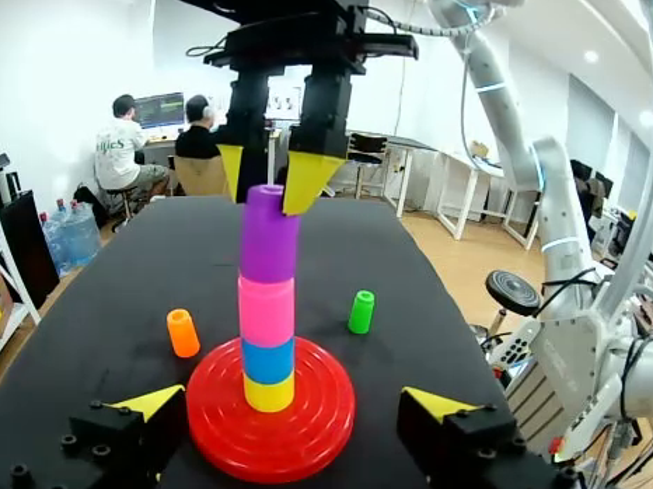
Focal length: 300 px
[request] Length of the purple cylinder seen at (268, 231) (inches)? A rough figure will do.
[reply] 2 in
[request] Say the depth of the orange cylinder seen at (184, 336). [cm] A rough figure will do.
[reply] 32 cm
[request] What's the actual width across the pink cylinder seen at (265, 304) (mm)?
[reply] 36 mm
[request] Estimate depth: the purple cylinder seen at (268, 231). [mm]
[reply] 166 mm
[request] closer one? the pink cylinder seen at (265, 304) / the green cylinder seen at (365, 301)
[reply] The pink cylinder
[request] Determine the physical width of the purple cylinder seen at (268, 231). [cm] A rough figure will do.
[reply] 3 cm
